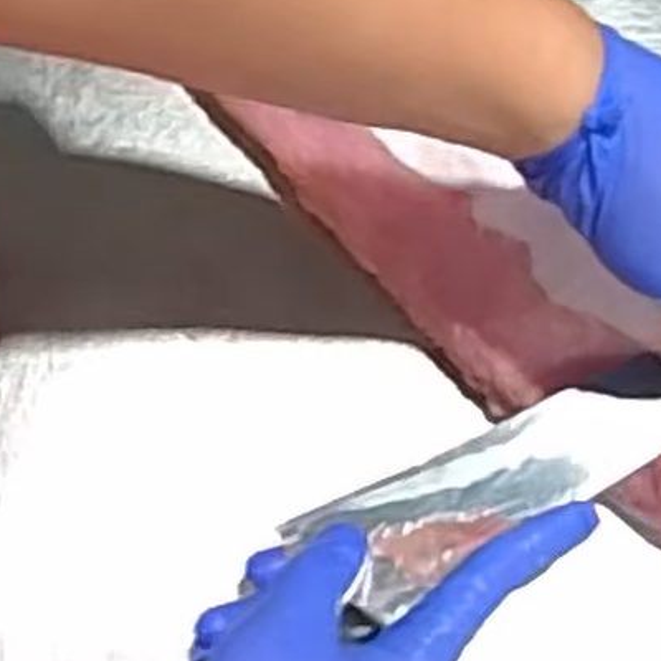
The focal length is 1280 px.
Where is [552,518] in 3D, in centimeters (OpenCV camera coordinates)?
(7.5, 6.4, 43.0)

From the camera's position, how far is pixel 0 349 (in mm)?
525

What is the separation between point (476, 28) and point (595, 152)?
0.158ft

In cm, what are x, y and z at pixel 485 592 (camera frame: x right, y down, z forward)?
(5.1, 8.6, 41.7)

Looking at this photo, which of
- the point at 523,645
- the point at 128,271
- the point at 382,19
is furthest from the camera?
the point at 128,271

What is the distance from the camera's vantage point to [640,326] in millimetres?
452

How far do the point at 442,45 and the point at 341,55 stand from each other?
0.085ft

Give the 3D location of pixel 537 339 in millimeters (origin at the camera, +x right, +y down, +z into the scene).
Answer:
(76, 3, 466)

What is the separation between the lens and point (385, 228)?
1.613 ft

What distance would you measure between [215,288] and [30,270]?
0.246 feet

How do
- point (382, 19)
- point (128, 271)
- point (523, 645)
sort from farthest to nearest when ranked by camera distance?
1. point (128, 271)
2. point (523, 645)
3. point (382, 19)

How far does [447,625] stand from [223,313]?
6.99 inches

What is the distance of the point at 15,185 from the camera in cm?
53.9

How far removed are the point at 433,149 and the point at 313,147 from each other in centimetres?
4.8

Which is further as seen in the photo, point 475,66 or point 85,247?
point 85,247

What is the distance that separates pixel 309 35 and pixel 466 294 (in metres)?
0.171

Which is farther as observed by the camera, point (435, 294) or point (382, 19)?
point (435, 294)

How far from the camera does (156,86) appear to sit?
21.72 inches

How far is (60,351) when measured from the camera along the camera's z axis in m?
0.527

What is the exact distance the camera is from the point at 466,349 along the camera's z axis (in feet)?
1.563

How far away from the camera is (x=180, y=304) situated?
531mm

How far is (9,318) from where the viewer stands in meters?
0.529
